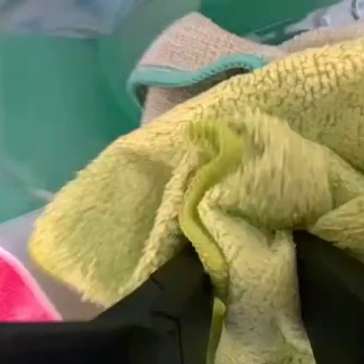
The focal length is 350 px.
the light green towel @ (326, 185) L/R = right
